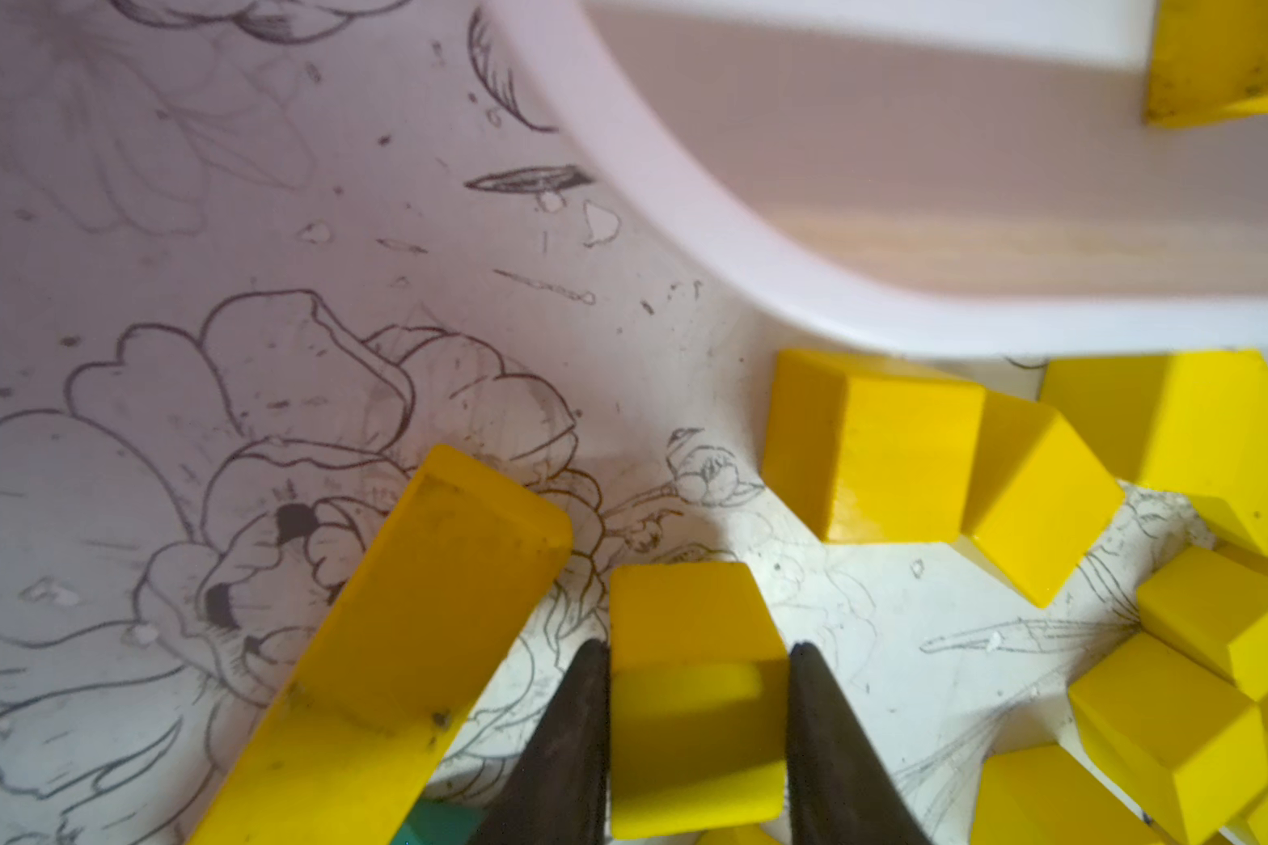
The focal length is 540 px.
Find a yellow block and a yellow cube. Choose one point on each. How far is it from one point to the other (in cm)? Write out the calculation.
Yellow block: pixel (471, 548), depth ≈ 9.3 cm
Yellow cube: pixel (697, 690), depth ≈ 8.8 cm
Gap across the image ≈ 4.4 cm
Depth gap = 9.3 - 8.8 = 0.5 cm
Straight-line distance = √(gap across the image² + depth gap²) = √(4.4² + 0.5²) = 4.4 cm
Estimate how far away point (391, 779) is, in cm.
9.6
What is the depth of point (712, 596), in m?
0.108
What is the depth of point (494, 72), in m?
0.096
